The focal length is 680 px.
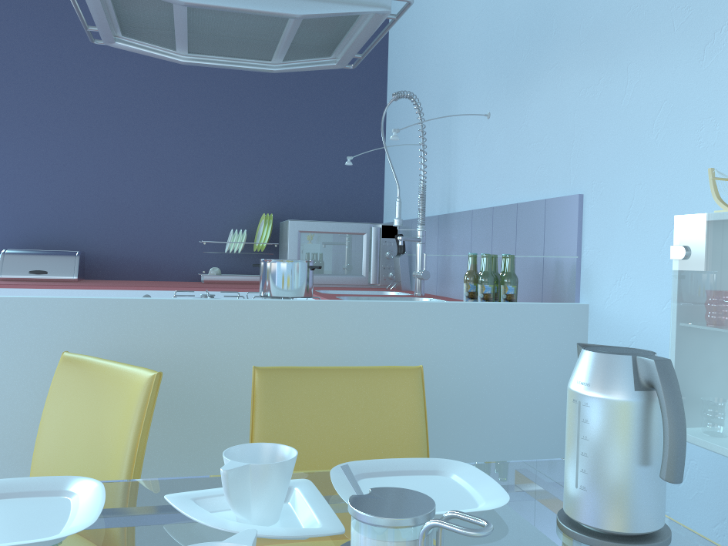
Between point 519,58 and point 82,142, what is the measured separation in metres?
2.41

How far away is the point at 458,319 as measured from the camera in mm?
1875

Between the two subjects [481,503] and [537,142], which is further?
[537,142]

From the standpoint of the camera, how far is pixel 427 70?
3.38 metres

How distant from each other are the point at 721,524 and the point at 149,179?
3187 mm

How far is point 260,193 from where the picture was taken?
12.8 ft

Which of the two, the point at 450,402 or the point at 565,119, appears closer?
the point at 450,402

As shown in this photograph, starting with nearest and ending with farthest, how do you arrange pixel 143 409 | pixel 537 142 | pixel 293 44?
pixel 143 409 → pixel 293 44 → pixel 537 142

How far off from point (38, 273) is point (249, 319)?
2073 millimetres

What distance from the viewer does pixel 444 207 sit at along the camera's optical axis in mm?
3118

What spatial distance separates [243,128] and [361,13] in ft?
7.10

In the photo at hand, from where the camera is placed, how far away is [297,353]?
177cm

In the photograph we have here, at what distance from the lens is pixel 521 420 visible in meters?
1.93

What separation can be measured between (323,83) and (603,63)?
2306 mm

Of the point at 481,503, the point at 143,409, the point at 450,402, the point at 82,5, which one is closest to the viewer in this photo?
the point at 481,503

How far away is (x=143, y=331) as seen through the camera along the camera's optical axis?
1.67 m

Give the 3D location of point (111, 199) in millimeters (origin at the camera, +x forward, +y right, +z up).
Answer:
(3714, -1375, 398)

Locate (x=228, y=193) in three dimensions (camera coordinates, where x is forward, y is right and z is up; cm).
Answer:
(387, -77, 45)

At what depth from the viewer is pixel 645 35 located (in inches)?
68.9

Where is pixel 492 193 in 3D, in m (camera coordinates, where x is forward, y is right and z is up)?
(2.62, 0.49, 0.30)

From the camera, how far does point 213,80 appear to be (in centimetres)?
383

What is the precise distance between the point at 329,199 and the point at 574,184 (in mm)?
2127

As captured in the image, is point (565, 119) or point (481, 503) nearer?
point (481, 503)
